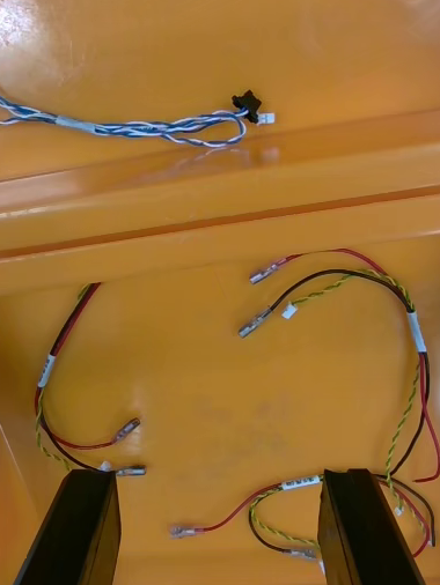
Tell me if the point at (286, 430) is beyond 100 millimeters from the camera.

Yes

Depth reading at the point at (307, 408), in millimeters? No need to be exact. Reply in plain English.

Approximately 271 millimeters.

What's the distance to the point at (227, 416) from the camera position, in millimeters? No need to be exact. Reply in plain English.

I'd estimate 275 millimeters.

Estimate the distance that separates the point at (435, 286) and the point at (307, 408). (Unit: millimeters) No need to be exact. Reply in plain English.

About 100 millimeters, straight-line.

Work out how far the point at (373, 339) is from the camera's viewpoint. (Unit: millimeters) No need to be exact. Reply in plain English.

The point at (373, 339) sits about 251 millimeters away.

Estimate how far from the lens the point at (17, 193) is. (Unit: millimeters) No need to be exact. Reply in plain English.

About 191 millimeters from the camera.

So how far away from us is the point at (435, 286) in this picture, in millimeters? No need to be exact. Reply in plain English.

I'd say 237 millimeters.

